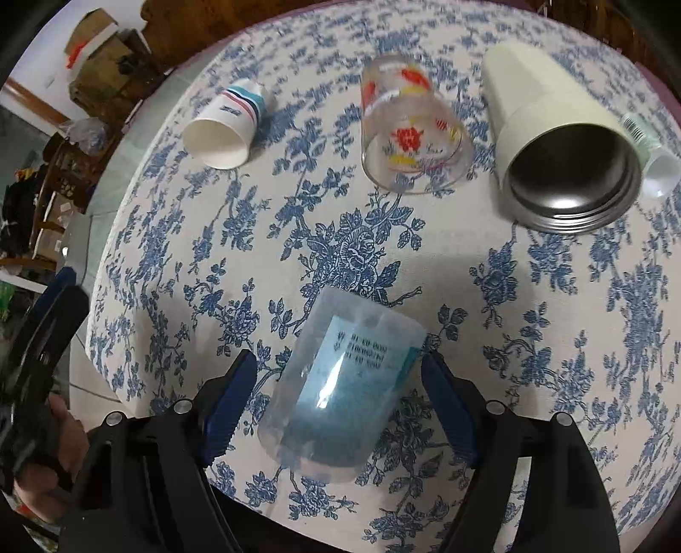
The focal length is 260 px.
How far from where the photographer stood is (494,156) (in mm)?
149

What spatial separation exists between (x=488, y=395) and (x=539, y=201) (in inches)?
4.75

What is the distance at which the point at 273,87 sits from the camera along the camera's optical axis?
25.1cm

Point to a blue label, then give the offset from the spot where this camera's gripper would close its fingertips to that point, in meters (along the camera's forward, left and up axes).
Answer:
(340, 391), offset (-0.038, 0.001, -0.002)

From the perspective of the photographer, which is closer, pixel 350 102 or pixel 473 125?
pixel 473 125

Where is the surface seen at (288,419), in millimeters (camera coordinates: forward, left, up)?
(92, 20, -52)

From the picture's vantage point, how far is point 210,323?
0.189 metres

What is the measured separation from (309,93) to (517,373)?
0.308 m

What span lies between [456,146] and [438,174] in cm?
2.5

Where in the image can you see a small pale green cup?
(651, 157)

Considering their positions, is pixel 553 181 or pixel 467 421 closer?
pixel 467 421

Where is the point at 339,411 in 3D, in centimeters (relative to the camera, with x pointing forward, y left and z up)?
(8.9, 0.0, -4.6)

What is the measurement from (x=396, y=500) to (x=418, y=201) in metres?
0.193

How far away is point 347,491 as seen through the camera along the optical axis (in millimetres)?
130

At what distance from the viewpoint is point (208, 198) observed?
0.743ft

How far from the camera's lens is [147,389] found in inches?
7.98

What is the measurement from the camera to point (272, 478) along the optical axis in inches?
5.72

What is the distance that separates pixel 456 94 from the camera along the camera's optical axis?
0.170 meters

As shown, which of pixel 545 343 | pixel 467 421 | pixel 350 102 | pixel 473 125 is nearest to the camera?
pixel 467 421
